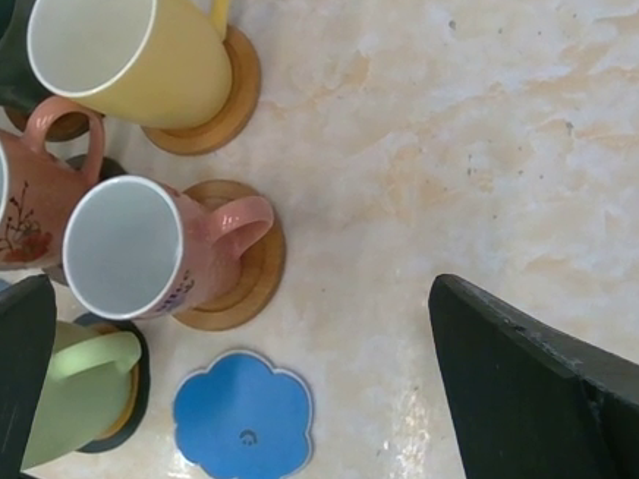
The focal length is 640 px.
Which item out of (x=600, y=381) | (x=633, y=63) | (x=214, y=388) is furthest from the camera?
(x=214, y=388)

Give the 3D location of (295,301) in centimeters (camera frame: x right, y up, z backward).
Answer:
(-1.5, -3.4, -36.3)

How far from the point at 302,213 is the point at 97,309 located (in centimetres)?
13.0

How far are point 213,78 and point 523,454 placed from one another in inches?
11.57

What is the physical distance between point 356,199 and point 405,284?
0.177 feet

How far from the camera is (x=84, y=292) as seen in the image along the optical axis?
0.30 metres

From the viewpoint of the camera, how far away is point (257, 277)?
0.36m

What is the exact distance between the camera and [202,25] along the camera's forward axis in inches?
13.01

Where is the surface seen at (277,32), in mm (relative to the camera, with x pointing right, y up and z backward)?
(-26, 128, -386)

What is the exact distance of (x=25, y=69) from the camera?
360mm

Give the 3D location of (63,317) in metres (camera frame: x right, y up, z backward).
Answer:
(-0.172, -0.052, -0.416)

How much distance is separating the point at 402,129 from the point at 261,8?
0.408ft

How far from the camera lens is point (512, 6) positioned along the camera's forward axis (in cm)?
34.1

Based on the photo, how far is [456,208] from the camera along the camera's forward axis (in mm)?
339

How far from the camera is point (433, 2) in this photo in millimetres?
356

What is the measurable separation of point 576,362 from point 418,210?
9.92 inches

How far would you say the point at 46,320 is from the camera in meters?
0.14

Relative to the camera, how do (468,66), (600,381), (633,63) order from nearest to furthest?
(600,381) → (633,63) → (468,66)

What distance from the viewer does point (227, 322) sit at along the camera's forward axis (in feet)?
1.21

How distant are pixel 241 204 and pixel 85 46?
0.432 ft

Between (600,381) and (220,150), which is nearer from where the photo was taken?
(600,381)

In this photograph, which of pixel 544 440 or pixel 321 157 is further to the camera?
pixel 321 157
